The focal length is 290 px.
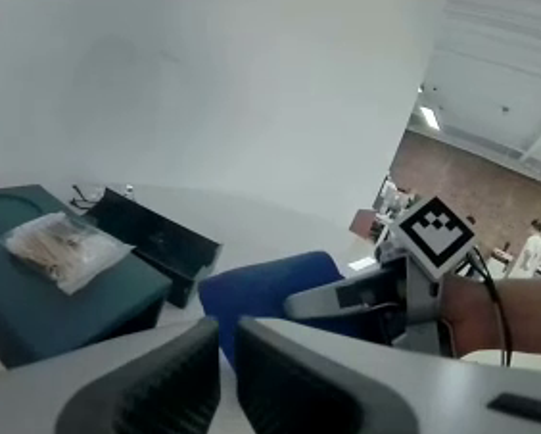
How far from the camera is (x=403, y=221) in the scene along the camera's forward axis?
26.5 centimetres

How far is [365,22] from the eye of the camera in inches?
40.94

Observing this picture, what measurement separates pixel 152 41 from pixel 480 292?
65.6 cm

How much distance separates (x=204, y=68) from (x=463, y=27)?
2826mm

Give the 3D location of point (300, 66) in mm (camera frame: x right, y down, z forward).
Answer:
(109, -487, 872)

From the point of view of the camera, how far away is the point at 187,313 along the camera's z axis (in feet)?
1.14

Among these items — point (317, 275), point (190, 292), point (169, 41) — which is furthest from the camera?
point (169, 41)

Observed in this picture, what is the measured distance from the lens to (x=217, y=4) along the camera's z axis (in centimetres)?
55.6

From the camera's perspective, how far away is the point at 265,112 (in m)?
0.86

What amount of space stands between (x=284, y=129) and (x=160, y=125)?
0.48m

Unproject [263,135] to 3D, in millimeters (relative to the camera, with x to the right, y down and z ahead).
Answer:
(-17, -259, 899)

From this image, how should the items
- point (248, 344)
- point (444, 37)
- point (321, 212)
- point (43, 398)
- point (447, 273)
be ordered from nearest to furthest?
point (43, 398) < point (248, 344) < point (447, 273) < point (321, 212) < point (444, 37)

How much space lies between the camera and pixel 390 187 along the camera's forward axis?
12.759 ft

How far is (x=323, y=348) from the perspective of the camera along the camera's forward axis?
0.291 ft

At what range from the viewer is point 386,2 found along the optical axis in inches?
43.32

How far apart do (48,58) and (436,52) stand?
3680 mm

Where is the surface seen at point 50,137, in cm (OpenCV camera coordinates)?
(-41.2, -14.4, 43.5)

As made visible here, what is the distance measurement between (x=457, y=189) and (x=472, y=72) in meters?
2.75

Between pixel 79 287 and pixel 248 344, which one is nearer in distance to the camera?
pixel 248 344

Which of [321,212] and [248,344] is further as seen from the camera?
[321,212]

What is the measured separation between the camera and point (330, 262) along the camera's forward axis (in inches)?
12.16

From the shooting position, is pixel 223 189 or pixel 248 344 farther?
pixel 223 189

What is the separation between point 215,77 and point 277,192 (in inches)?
21.62
